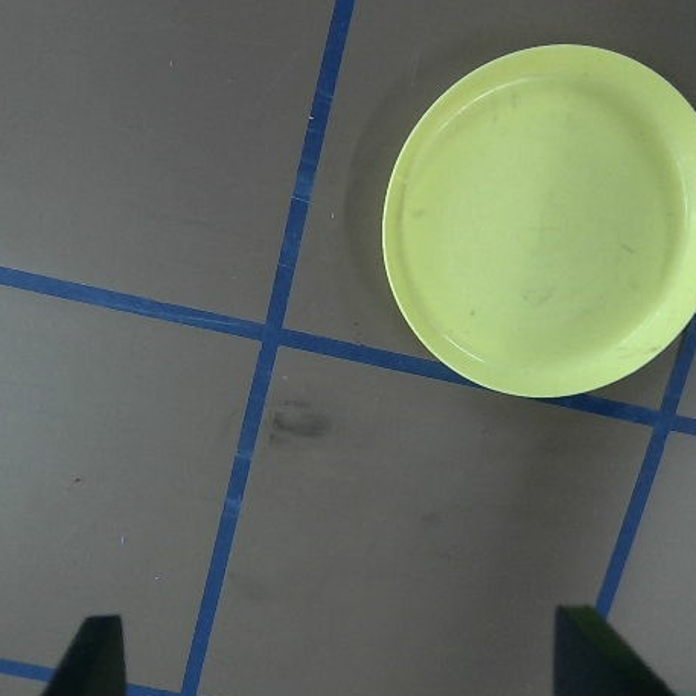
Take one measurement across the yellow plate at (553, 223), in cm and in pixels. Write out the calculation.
Actual span ~ 18.5 cm
Edges: (554, 46), (554, 395)
Apparent span = 395 - 46 = 349 px
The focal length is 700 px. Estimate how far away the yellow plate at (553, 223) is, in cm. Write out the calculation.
Depth = focal length * actual span / apparent span = 700 * 18.5 / 349 = 37.1 cm
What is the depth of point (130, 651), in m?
0.438
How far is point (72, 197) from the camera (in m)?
0.387
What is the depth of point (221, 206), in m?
0.389
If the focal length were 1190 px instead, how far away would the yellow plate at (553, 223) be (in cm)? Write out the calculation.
Depth = focal length * actual span / apparent span = 1190 * 18.5 / 349 = 63.1 cm
